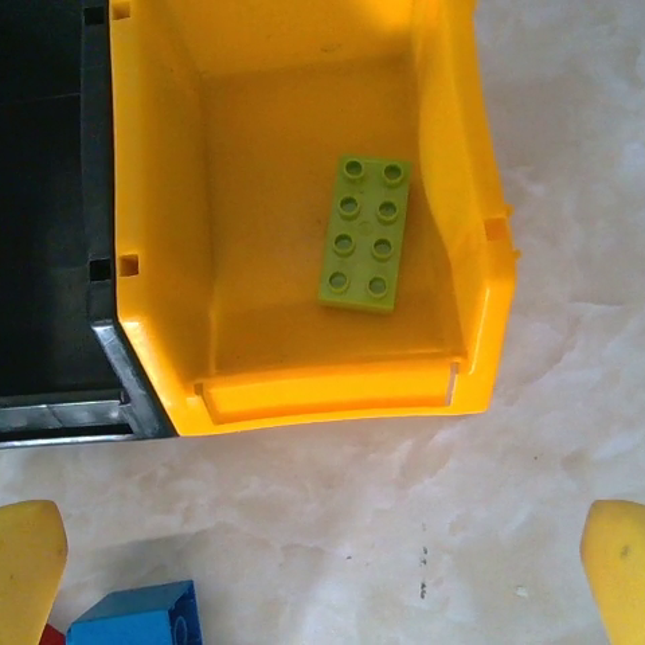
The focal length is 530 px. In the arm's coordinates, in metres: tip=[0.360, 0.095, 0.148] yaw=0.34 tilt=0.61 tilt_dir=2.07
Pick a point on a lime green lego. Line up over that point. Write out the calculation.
Lime green lego: at (370, 194)
Where the gripper would land: (356, 457)
Error right in the image: about 0.008 m
Error up in the image: about 0.110 m
Image right, in the arm's axes = (cos(yaw), sin(yaw)) = (cos(0.34), sin(0.34)) = (0.943, 0.333)
Image up, in the arm's axes = (-sin(yaw), cos(yaw)) = (-0.333, 0.943)
Move = error right * image right + error up * image up = 0.008 * (0.943, 0.333) + 0.110 * (-0.333, 0.943) = (-0.029, 0.106) m
Goal = tip + move = (0.360, 0.095) + (-0.029, 0.106) = (0.331, 0.201) m
Length of the move = sqrt((-0.029)^2 + 0.106^2) = 0.110 m
Lined up before the move (within 0.02 m)? 0.110 >= 0.02, so no
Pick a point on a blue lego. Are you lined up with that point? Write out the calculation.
Blue lego: at (157, 614)
Where the gripper would land: (356, 457)
Error right in the image: about -0.074 m
Error up in the image: about -0.056 m
Image right, in the arm's axes = (cos(yaw), sin(yaw)) = (cos(0.34), sin(0.34)) = (0.943, 0.333)
Image up, in the arm's axes = (-sin(yaw), cos(yaw)) = (-0.333, 0.943)
Move = error right * image right + error up * image up = -0.074 * (0.943, 0.333) + (-0.056) * (-0.333, 0.943) = (-0.051, -0.077) m
Goal = tip + move = (0.360, 0.095) + (-0.051, -0.077) = (0.309, 0.018) m
Length of the move = sqrt((-0.051)^2 + (-0.077)^2) = 0.092 m
Lined up (within 0.02 m)? 0.092 >= 0.02, so no
